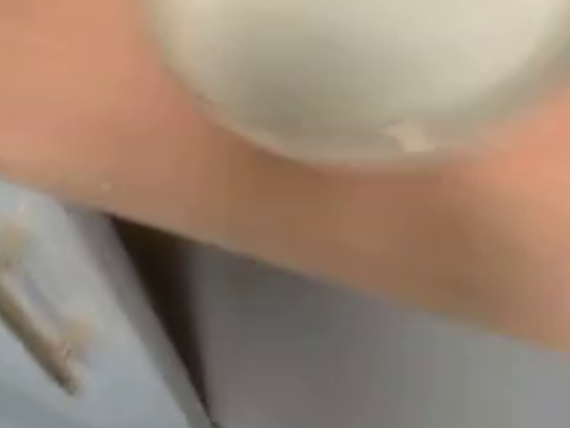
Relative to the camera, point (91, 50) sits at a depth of 33.9 centimetres.
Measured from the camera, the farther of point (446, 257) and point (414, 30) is point (414, 30).
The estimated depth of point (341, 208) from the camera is 28.7 centimetres.
